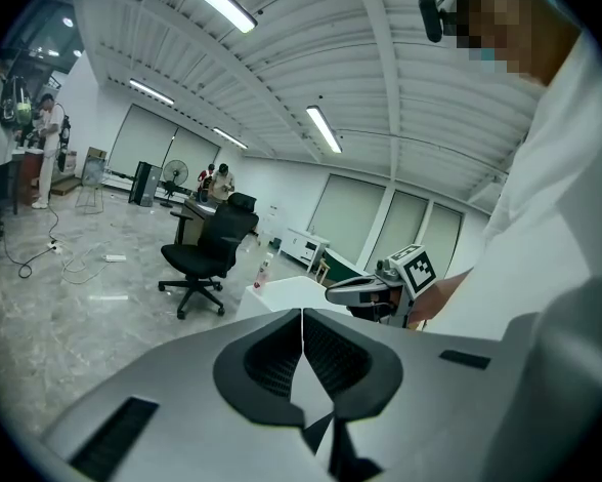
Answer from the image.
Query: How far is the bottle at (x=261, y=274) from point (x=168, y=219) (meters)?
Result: 3.556 meters
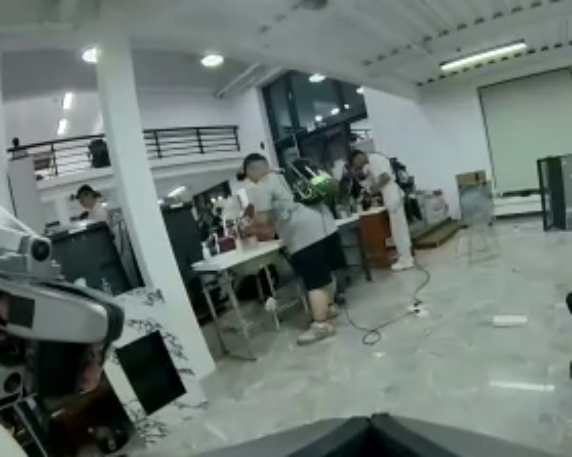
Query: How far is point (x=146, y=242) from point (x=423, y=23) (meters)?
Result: 3.738 meters
